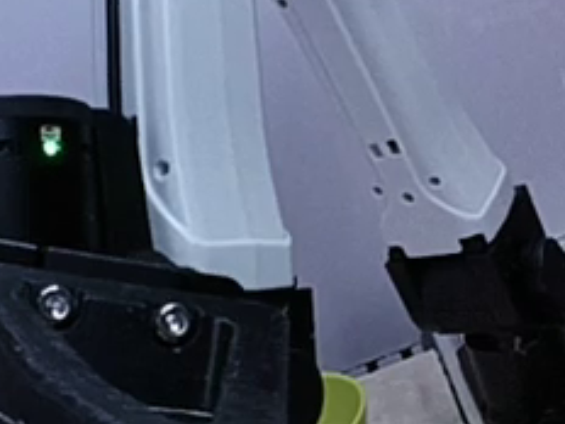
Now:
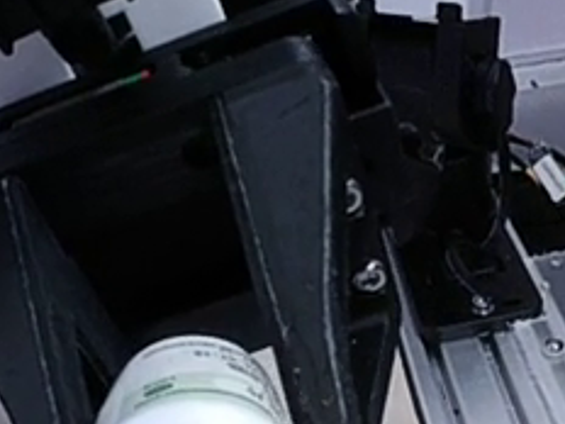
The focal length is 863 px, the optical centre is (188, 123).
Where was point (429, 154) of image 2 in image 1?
[511, 345]
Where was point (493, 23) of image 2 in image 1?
[526, 211]
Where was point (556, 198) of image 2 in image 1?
out of view
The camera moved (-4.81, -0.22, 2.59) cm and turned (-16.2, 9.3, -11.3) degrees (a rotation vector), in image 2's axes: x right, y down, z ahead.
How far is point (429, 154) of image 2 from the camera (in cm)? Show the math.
Same point in image 1: (511, 345)
Lens distortion: too large to triangulate
Depth by eye ~ 45.3 cm
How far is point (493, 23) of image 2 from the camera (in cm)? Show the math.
Same point in image 1: (526, 211)
Lens distortion: too large to triangulate
Depth by eye ~ 42.6 cm
